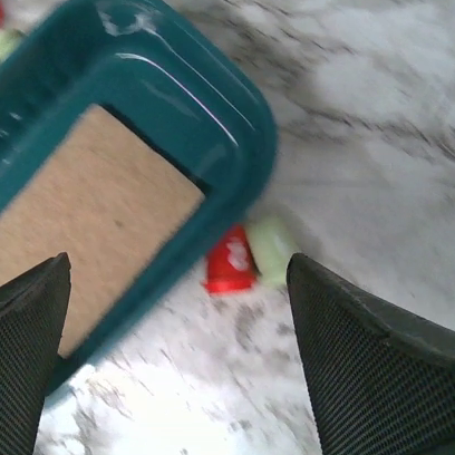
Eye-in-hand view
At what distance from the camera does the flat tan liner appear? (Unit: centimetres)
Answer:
Roughly 30.2 cm.
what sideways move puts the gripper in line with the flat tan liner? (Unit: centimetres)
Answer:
From here, 6.6 cm left.
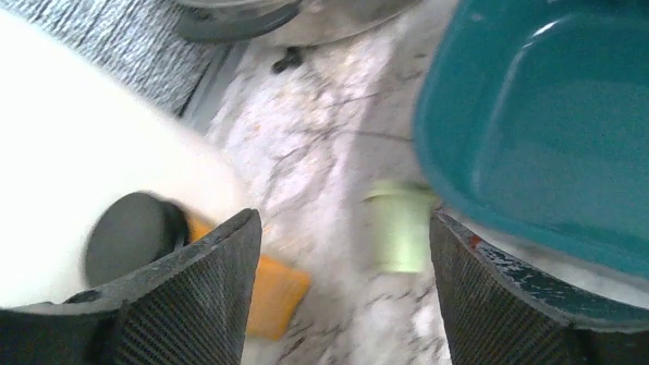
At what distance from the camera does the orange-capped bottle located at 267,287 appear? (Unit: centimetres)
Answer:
Roughly 20.0 cm.
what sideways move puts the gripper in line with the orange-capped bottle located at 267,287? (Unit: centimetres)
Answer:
From here, 3.2 cm left.
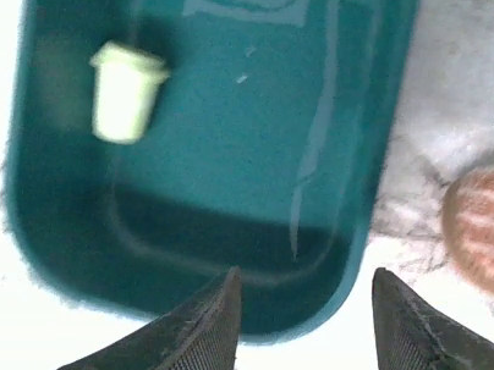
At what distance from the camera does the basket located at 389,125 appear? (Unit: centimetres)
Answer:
Roughly 18.8 cm.
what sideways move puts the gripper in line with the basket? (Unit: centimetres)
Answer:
From here, 3.5 cm right.
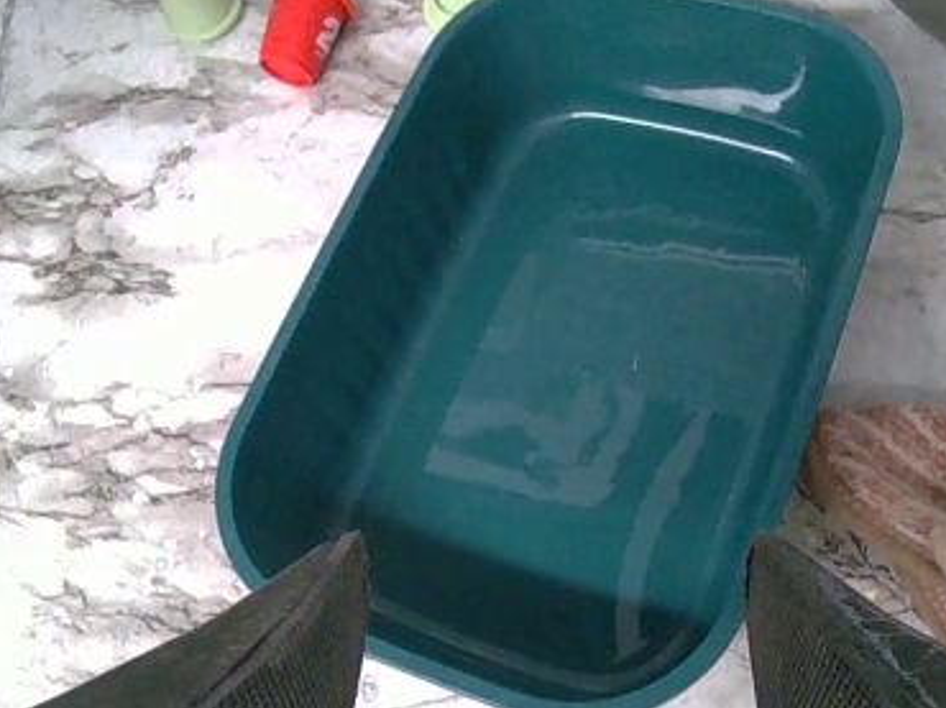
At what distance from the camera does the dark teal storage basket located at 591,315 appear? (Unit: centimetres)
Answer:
Roughly 37.5 cm.
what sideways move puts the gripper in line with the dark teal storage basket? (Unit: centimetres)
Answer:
From here, 1.3 cm right.
